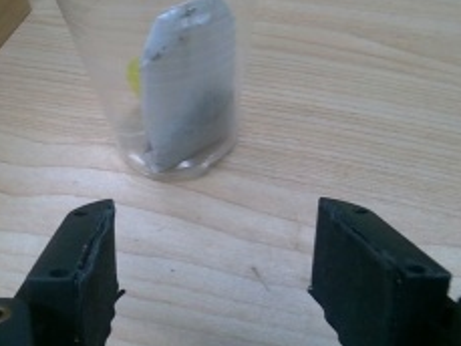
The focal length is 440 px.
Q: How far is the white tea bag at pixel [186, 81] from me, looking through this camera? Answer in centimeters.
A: 13.4 cm.
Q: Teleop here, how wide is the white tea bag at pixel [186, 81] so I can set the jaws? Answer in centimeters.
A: 3.0 cm.
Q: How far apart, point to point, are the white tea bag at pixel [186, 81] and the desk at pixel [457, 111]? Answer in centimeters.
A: 11.8 cm.
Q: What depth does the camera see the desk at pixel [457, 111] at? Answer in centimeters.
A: 17.5 cm.
